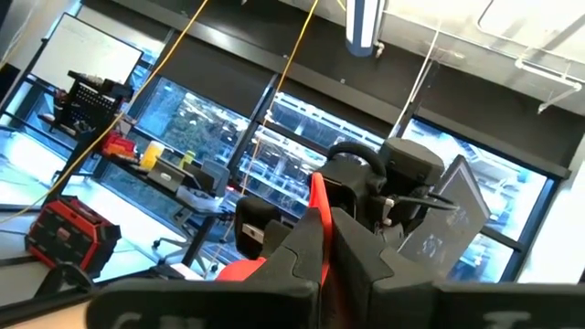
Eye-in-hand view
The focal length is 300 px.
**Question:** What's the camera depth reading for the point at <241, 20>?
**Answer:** Roughly 361 cm.

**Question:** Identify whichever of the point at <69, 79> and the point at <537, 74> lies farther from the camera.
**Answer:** The point at <69, 79>.

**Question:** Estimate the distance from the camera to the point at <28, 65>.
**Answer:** Roughly 344 cm.

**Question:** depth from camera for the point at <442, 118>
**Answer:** Roughly 316 cm.

